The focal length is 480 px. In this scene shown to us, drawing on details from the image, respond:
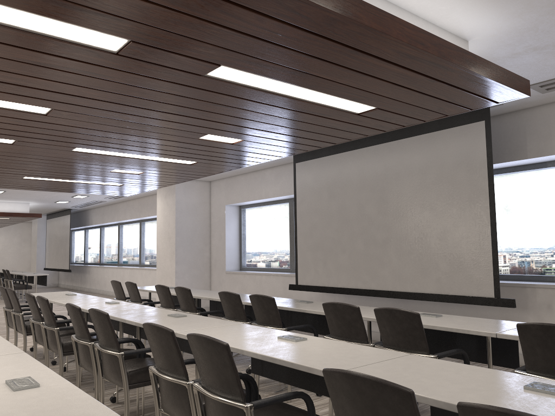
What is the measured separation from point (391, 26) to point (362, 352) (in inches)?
68.9

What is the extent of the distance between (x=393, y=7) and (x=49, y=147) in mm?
3770

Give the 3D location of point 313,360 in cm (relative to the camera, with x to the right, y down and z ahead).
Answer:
(18, 76, 241)

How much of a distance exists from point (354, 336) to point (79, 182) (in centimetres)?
572

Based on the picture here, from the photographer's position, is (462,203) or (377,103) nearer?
(377,103)

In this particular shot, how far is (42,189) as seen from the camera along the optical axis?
8.39 m

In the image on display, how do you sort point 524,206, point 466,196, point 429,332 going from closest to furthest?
point 429,332 < point 466,196 < point 524,206

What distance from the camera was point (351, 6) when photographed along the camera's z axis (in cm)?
236

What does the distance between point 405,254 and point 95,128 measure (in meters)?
3.86

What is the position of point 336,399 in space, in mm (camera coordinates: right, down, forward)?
(205, 667, 1675)

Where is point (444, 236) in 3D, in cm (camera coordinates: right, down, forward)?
(194, 34, 559)

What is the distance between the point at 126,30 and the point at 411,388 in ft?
7.05

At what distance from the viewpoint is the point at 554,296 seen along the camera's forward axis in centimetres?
523

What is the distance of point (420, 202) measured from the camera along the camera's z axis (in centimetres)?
586

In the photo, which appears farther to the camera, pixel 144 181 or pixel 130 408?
pixel 144 181

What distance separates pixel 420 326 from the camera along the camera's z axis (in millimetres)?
3129

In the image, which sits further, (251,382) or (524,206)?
(524,206)

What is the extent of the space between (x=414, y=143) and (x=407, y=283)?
5.71ft

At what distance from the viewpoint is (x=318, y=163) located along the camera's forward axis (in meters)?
7.27

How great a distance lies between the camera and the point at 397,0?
10.2 feet

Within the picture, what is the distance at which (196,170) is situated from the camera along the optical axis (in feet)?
21.9

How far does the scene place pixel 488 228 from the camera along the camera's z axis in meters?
5.19

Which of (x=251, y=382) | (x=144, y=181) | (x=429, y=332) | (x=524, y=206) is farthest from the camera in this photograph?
(x=144, y=181)
